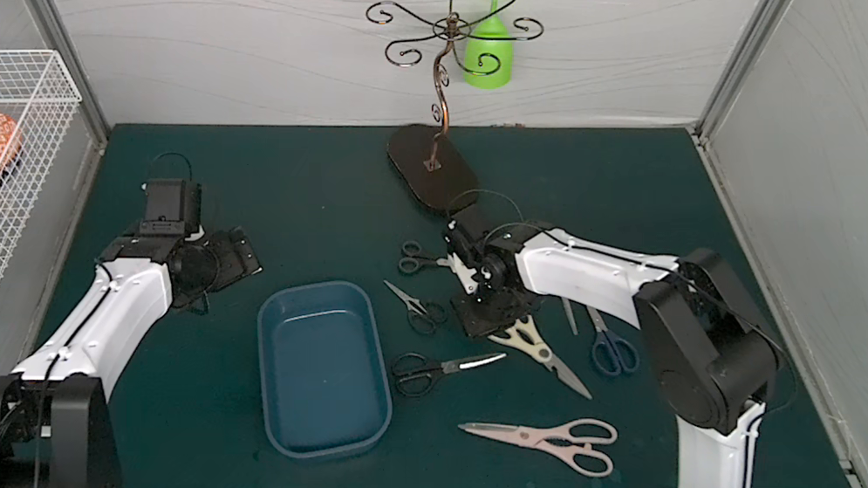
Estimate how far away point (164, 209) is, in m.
0.710
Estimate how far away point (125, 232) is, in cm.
70.3
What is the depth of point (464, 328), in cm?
87.0
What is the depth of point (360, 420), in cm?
87.1
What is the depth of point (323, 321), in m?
0.971
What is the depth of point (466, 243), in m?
0.809
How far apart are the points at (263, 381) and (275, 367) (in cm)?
6.9
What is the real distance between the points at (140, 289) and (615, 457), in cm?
65.1
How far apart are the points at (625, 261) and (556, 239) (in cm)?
9.0
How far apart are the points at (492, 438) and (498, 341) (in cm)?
14.5
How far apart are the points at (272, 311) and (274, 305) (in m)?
0.012
